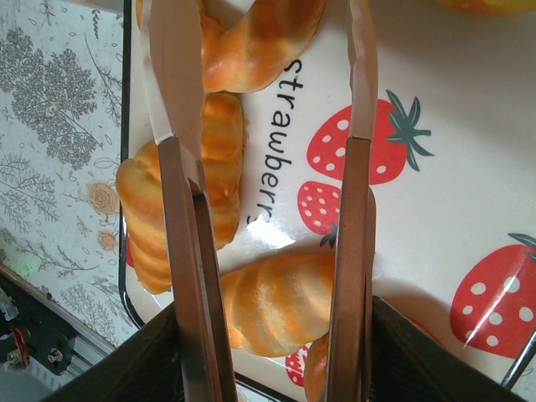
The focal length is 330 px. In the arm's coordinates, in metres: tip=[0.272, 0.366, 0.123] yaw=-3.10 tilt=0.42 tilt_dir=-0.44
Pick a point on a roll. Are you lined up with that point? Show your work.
Roll: pixel (280, 306)
Spot straight below the gripper: (276, 313)
Error right in the image ≈ -0.025 m
Error up in the image ≈ -0.050 m, after correcting for the viewing angle (in raw pixels, the point is above the landing spot)
Image right, in the arm's axes = (cos(yaw), sin(yaw)) = (cos(-3.10), sin(-3.10)) = (-0.999, -0.042)
Image up, in the arm's axes = (-sin(yaw), cos(yaw)) = (0.042, -0.999)
Move = error right × image right + error up × image up = -0.025 × (-0.999, -0.042) + (-0.050) × (0.042, -0.999) = (0.023, 0.051) m
Target = tip + move = (0.272, 0.366) + (0.023, 0.051) = (0.295, 0.417) m
Distance to move = √(0.023² + 0.051²) = 0.056 m
Lined up (within 0.02 m)? 0.056 ≥ 0.02, so no
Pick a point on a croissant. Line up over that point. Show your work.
Croissant: pixel (225, 126)
Spot straight below the gripper: (276, 313)
Error right in the image ≈ -0.062 m
Error up in the image ≈ 0.050 m
Image right, in the arm's axes = (cos(yaw), sin(yaw)) = (cos(-3.10), sin(-3.10)) = (-0.999, -0.042)
Image up, in the arm's axes = (-sin(yaw), cos(yaw)) = (0.042, -0.999)
Move = error right × image right + error up × image up = -0.062 × (-0.999, -0.042) + 0.050 × (0.042, -0.999) = (0.064, -0.047) m
Target = tip + move = (0.272, 0.366) + (0.064, -0.047) = (0.336, 0.319) m
Distance to move = √(0.064² + (-0.047)²) = 0.079 m
Lined up before the move (within 0.02 m)? 0.079 ≥ 0.02, so no
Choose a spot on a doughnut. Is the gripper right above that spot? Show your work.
Doughnut: pixel (260, 42)
Spot straight below the gripper: (276, 313)
Error right in the image ≈ -0.037 m
Error up in the image ≈ 0.090 m
Image right, in the arm's axes = (cos(yaw), sin(yaw)) = (cos(-3.10), sin(-3.10)) = (-0.999, -0.042)
Image up, in the arm's axes = (-sin(yaw), cos(yaw)) = (0.042, -0.999)
Move = error right × image right + error up × image up = -0.037 × (-0.999, -0.042) + 0.090 × (0.042, -0.999) = (0.041, -0.088) m
Target = tip + move = (0.272, 0.366) + (0.041, -0.088) = (0.313, 0.278) m
Distance to move = √(0.041² + (-0.088)²) = 0.097 m
Lined up (within 0.02 m)? 0.097 ≥ 0.02, so no
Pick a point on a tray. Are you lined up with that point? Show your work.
Tray: pixel (469, 167)
Spot straight below the gripper: (276, 313)
Error right in the image ≈ 0.064 m
Error up in the image ≈ 0.028 m
Image right, in the arm's axes = (cos(yaw), sin(yaw)) = (cos(-3.10), sin(-3.10)) = (-0.999, -0.042)
Image up, in the arm's axes = (-sin(yaw), cos(yaw)) = (0.042, -0.999)
Move = error right × image right + error up × image up = 0.064 × (-0.999, -0.042) + 0.028 × (0.042, -0.999) = (-0.063, -0.031) m
Target = tip + move = (0.272, 0.366) + (-0.063, -0.031) = (0.209, 0.335) m
Distance to move = √((-0.063)² + (-0.031)²) = 0.070 m
Lined up (within 0.02 m)? 0.070 ≥ 0.02, so no
